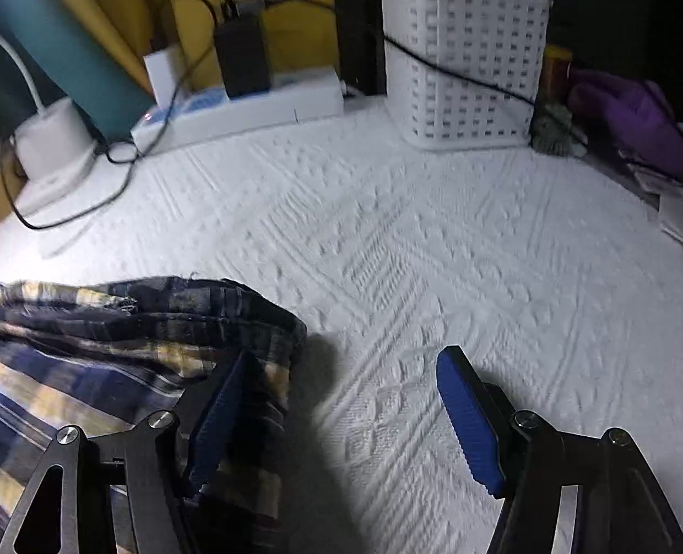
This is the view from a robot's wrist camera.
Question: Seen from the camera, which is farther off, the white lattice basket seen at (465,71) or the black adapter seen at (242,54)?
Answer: The black adapter.

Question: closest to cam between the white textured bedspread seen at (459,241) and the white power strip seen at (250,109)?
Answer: The white textured bedspread.

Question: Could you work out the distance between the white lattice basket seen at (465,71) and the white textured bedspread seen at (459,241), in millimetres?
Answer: Approx. 99 millimetres.

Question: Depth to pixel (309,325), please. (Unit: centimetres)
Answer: Approx. 14.5 centimetres.

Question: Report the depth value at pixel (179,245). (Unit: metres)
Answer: Approx. 0.192 metres.

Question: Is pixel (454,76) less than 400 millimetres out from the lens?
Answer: Yes.

